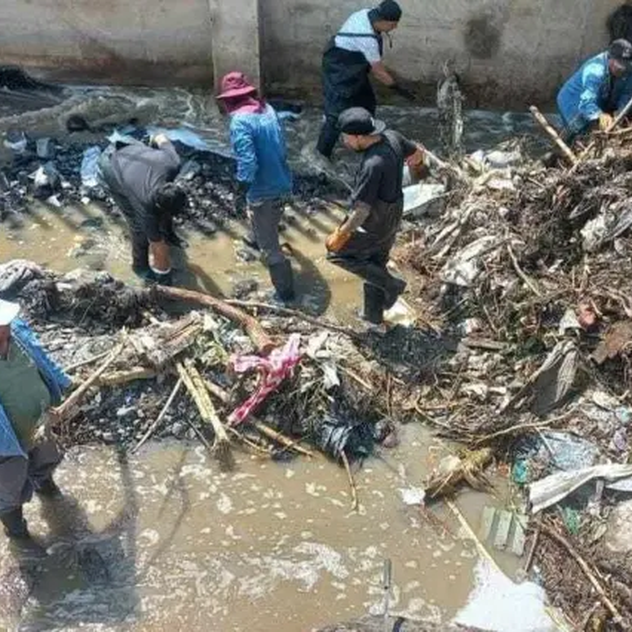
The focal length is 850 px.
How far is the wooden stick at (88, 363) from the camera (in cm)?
635.2
